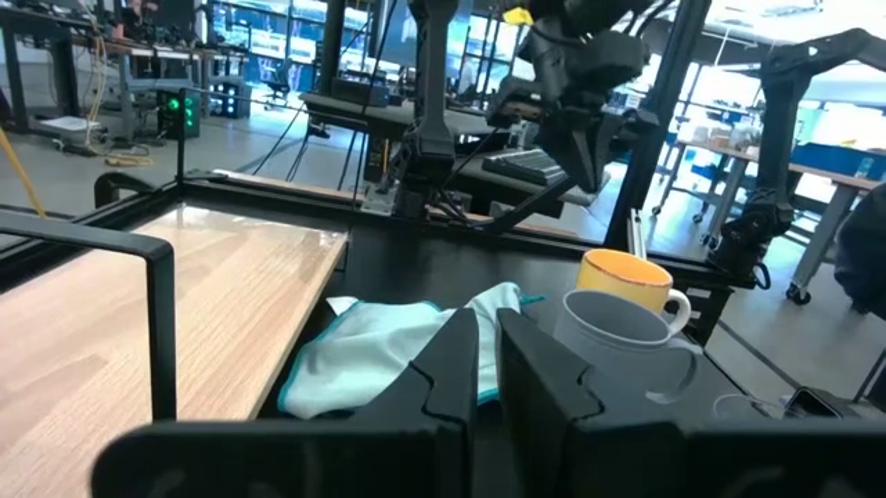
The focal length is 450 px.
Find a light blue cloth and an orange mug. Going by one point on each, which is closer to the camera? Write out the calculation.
Light blue cloth: at (355, 358), depth ≈ 35.9 cm
Orange mug: at (638, 277), depth ≈ 45.5 cm
Comparison: 35.9 < 45.5
Answer: light blue cloth
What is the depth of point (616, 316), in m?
0.394
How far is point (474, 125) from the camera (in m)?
1.327
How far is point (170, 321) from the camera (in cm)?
13.4
